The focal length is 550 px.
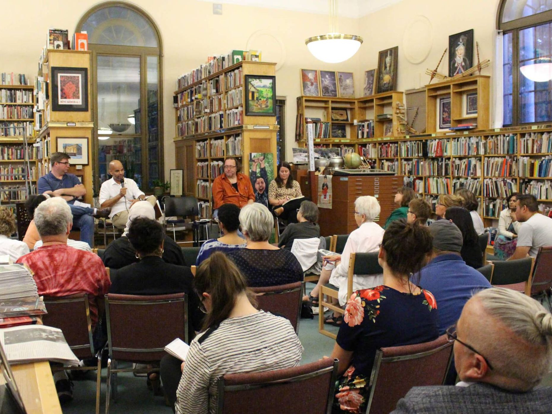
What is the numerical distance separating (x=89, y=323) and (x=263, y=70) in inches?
247

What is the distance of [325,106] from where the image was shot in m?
12.5

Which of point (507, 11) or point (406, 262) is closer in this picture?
point (406, 262)

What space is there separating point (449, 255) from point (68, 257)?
2.11 metres

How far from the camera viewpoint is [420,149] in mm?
10464

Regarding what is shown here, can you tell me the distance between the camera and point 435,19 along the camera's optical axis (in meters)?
10.6

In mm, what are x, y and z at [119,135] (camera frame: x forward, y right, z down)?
(11595, -3323, -1507)

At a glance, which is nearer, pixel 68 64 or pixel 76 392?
pixel 76 392

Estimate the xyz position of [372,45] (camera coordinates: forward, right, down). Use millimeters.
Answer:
(12492, 2210, -3695)

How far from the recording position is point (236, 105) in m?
8.89

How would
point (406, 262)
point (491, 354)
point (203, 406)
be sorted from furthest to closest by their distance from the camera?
point (406, 262) > point (203, 406) > point (491, 354)

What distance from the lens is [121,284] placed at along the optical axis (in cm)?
307

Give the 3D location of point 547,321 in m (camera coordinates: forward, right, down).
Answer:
(1.20, 0.60, 0.25)

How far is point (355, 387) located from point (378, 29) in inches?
445

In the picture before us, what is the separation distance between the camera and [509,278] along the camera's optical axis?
4.25m

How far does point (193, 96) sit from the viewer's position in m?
10.9

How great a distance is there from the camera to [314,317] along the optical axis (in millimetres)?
5314

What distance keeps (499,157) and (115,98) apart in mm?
7642

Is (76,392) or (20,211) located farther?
(20,211)

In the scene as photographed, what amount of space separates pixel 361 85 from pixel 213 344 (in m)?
11.7

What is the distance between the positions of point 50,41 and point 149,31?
4.20 m

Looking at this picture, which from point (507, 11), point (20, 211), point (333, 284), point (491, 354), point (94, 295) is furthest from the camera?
point (507, 11)

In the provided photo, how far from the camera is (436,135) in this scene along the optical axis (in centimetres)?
1009
